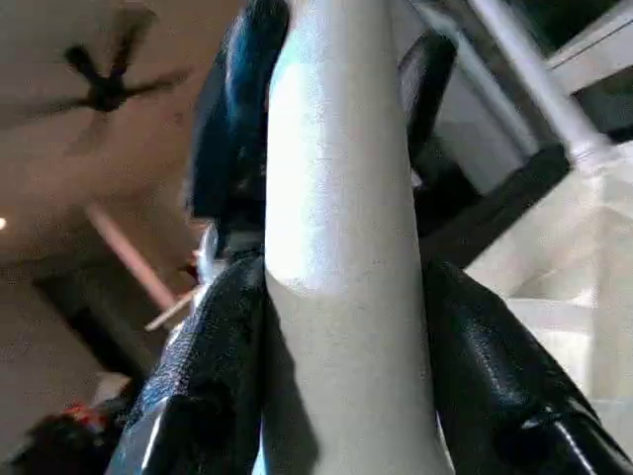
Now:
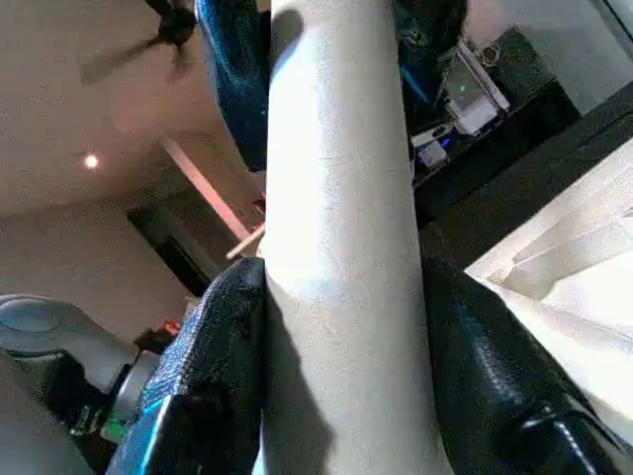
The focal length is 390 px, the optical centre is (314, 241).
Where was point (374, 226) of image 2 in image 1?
moved
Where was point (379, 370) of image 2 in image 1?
moved
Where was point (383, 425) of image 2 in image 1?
moved
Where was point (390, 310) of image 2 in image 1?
moved
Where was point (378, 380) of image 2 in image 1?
moved
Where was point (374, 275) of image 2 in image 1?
moved
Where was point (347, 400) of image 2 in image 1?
moved
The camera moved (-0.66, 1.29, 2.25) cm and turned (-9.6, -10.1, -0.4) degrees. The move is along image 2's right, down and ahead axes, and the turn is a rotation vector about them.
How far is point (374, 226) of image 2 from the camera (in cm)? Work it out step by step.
Match in image 1: it moved, so can't triangulate
Estimated depth ~ 8.8 cm
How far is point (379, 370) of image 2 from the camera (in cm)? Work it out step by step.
Match in image 1: it moved, so can't triangulate
Estimated depth ~ 7.8 cm
